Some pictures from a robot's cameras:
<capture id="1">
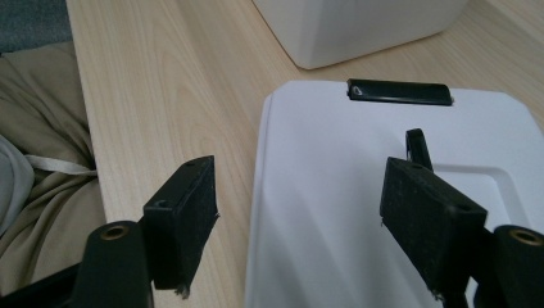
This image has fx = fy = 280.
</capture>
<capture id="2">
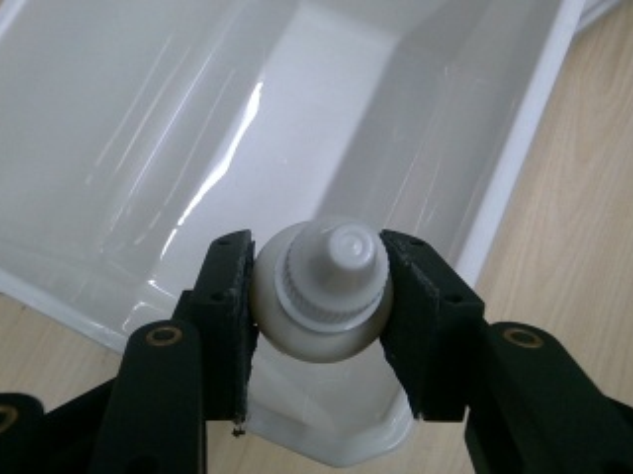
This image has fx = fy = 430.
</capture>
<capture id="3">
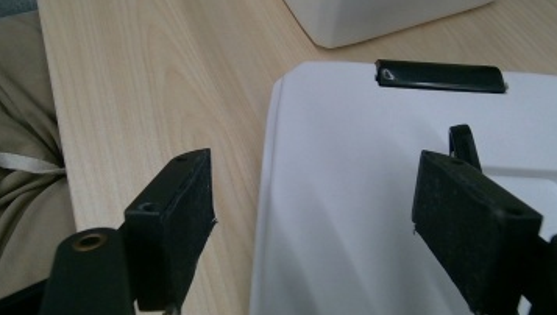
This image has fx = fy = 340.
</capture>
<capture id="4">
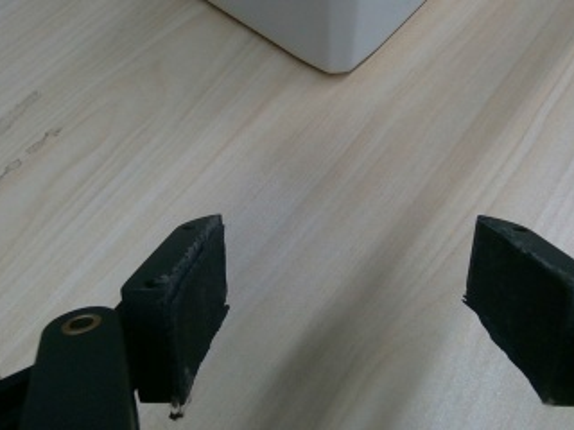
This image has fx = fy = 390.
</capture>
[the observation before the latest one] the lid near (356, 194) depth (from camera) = 15.1 centimeters
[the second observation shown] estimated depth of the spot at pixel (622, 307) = 26.5 centimeters
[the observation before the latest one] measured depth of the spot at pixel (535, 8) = 25.1 centimeters
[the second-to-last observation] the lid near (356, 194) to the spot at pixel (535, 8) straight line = 23.0 centimeters
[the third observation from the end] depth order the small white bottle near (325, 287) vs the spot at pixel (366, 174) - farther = the spot at pixel (366, 174)
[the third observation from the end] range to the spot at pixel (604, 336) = 26.1 centimeters
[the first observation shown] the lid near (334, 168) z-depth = 15.8 centimeters
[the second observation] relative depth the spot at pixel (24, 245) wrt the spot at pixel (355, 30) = -9.9 centimeters
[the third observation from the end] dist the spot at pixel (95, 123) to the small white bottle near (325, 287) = 19.4 centimeters
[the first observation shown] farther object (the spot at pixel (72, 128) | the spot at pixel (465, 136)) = the spot at pixel (72, 128)
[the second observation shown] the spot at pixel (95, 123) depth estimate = 21.7 centimeters
